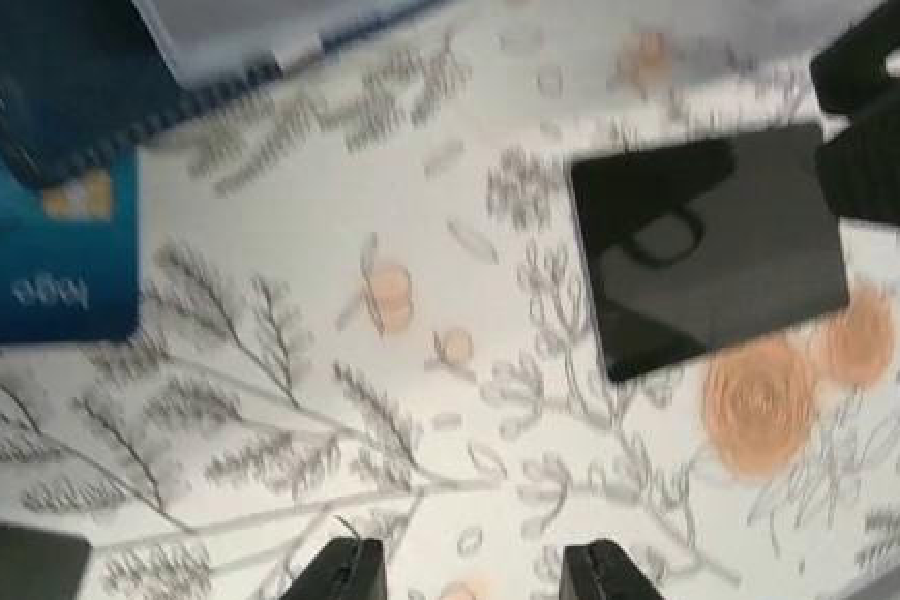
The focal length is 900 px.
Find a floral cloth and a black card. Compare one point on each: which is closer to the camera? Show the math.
Floral cloth: pixel (356, 390), depth ≈ 18.2 cm
Black card: pixel (710, 232), depth ≈ 22.5 cm
Compare the depths: 18.2 < 22.5
Closer: floral cloth
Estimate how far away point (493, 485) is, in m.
0.195
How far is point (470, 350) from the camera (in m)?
0.193
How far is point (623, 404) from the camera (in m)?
0.212
